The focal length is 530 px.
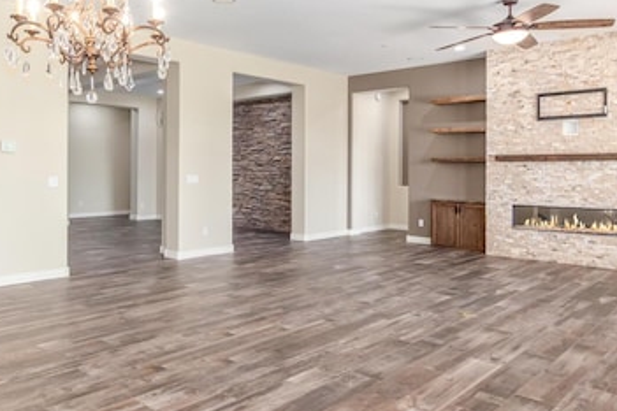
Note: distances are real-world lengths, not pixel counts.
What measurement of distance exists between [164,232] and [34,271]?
217cm

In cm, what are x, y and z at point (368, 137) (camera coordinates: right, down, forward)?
(113, -137, 1072)

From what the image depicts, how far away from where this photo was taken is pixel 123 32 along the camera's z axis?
3144 mm

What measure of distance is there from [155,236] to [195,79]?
341cm

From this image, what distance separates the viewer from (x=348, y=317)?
459 cm

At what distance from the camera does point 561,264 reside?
760 cm

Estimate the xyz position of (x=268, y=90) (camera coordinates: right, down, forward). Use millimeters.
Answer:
(-839, -2311, 10416)

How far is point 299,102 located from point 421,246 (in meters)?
3.13

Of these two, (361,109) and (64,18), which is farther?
(361,109)

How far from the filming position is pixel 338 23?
6.32 meters

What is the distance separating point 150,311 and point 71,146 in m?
8.40

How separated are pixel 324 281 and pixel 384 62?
442cm

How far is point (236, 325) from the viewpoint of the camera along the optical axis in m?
4.19

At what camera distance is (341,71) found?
9.52 m

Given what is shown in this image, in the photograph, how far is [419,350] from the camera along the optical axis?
3850mm

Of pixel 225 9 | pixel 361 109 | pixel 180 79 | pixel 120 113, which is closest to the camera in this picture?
pixel 225 9

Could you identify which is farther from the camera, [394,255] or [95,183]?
[95,183]

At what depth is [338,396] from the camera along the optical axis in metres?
3.03

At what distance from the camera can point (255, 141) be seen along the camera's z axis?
10910 millimetres

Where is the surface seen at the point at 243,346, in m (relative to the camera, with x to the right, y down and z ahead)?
(-0.47, 0.97, 3.71)

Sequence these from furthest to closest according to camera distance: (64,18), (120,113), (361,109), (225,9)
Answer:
1. (120,113)
2. (361,109)
3. (225,9)
4. (64,18)

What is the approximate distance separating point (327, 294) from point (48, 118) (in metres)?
3.52

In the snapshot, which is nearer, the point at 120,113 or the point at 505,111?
the point at 505,111
